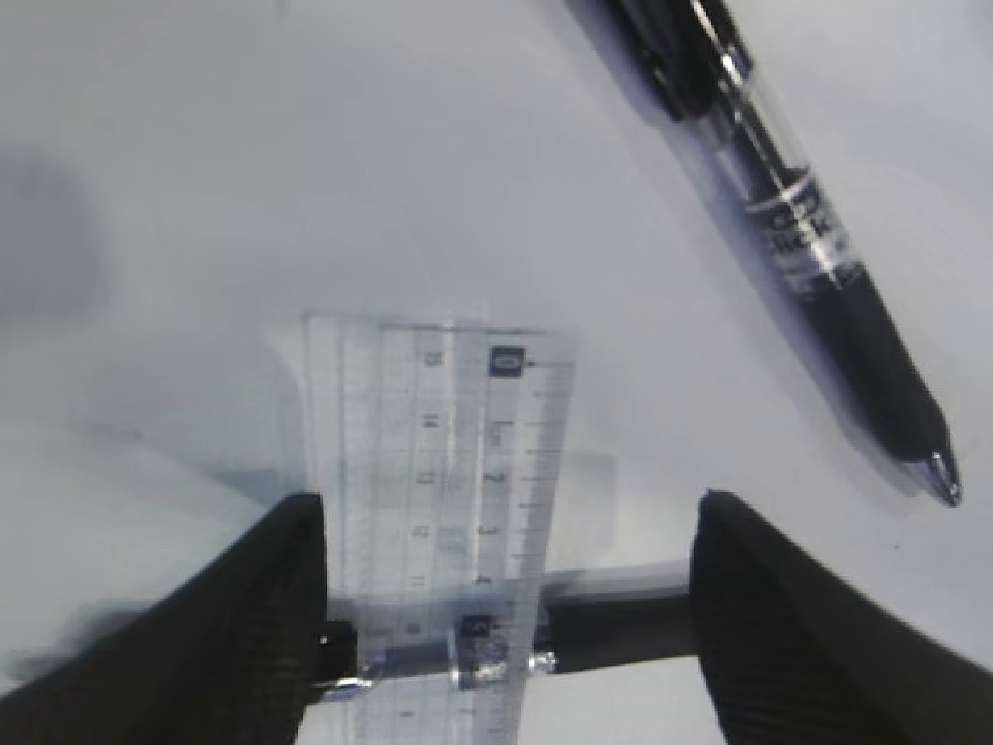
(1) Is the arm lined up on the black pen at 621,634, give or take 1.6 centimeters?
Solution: no
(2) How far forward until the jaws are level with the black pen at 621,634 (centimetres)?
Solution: 1.2 centimeters
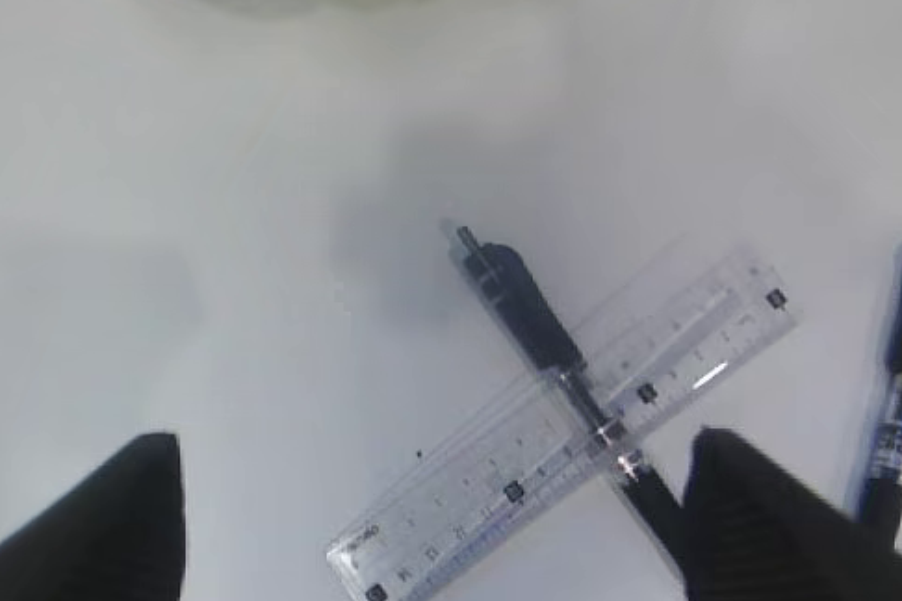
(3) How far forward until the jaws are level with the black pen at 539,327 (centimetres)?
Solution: 15.5 centimeters
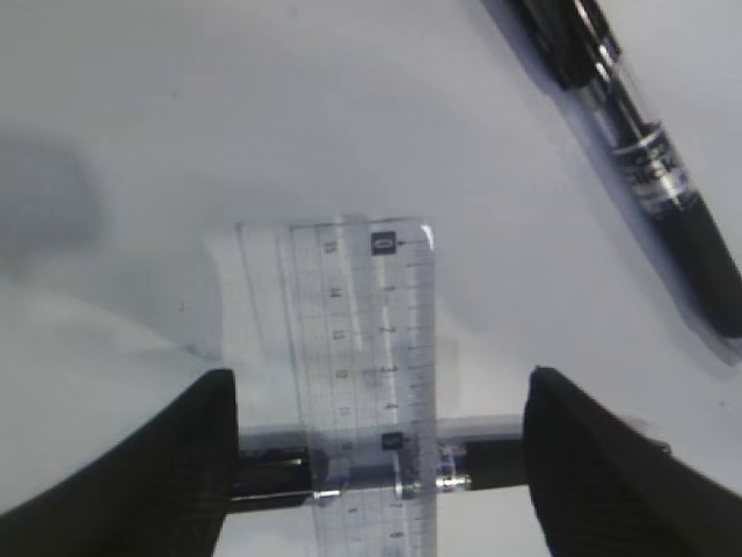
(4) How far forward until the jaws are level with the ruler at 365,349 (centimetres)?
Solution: 2.3 centimeters
